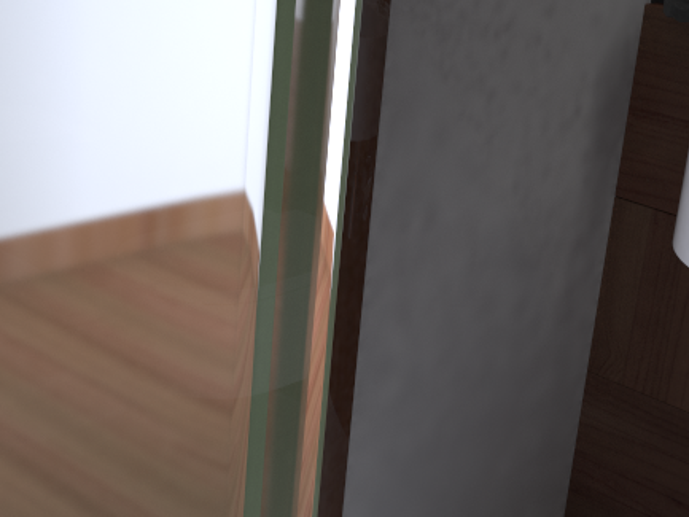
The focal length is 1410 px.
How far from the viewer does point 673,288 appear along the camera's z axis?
227cm

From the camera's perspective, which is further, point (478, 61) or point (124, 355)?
point (478, 61)

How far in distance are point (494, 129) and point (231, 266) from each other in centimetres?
144

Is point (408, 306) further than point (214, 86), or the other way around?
point (408, 306)

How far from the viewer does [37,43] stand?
1.69 ft

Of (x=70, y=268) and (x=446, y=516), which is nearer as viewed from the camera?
(x=70, y=268)

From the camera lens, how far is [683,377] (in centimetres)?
229

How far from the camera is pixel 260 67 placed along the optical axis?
1.96 feet

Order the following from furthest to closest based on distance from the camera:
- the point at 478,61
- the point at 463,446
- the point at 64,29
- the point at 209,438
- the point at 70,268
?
the point at 463,446 → the point at 478,61 → the point at 209,438 → the point at 70,268 → the point at 64,29

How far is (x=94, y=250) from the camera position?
56 cm

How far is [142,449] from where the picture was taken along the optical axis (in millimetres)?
613

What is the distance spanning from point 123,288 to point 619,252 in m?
1.84

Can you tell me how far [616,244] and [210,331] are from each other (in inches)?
70.4

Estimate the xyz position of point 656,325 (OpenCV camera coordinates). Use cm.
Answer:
(51, 11, 231)

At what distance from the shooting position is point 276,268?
642 mm

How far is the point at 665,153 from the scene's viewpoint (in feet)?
7.34

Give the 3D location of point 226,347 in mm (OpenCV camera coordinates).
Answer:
(-53, 40, 634)

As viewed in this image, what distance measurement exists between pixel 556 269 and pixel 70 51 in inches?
70.4

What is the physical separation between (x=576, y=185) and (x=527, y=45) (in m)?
0.30

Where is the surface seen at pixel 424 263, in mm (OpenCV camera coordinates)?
(113, 7, 1991)

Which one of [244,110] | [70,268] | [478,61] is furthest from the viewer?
[478,61]

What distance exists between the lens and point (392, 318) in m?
1.98

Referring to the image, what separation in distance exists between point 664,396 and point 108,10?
75.8 inches
